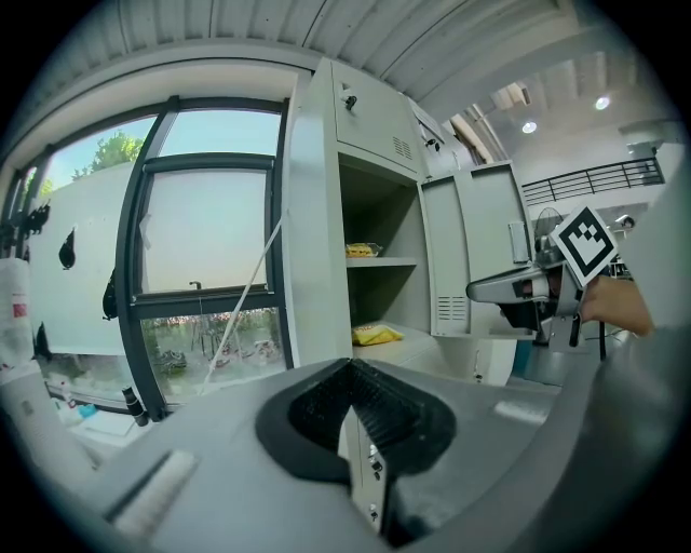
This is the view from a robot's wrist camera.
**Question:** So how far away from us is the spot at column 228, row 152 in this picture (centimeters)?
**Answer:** 70.4 centimeters

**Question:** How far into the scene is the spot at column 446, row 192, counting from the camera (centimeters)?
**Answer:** 35.2 centimeters

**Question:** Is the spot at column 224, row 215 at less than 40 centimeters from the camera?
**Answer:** no

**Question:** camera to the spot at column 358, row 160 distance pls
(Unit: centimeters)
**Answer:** 30.1 centimeters

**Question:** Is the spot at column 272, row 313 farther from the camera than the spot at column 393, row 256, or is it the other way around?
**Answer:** the spot at column 272, row 313

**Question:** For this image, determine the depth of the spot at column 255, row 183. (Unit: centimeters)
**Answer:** 83.6 centimeters

